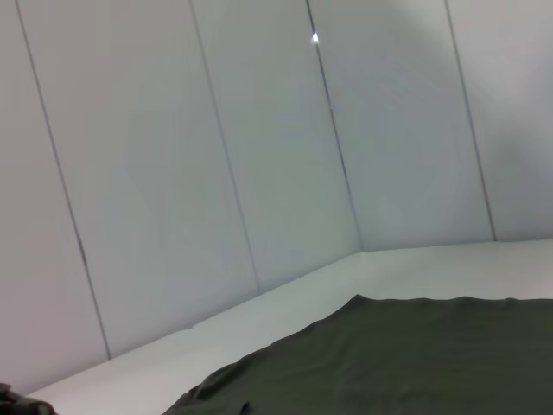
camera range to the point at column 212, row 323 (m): 1.060
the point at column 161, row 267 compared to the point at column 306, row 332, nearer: point at column 306, row 332
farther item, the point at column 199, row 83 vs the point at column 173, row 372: point at column 199, row 83
